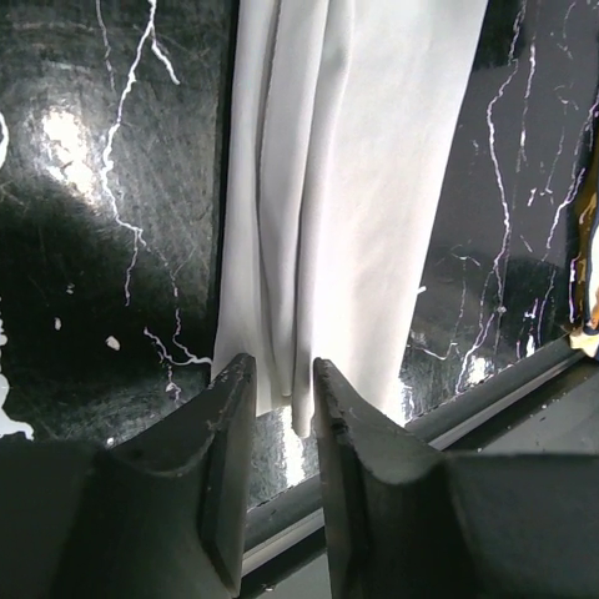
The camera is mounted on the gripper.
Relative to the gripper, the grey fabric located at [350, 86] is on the right.
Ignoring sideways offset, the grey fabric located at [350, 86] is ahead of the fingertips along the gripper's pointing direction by 5.8 centimeters.
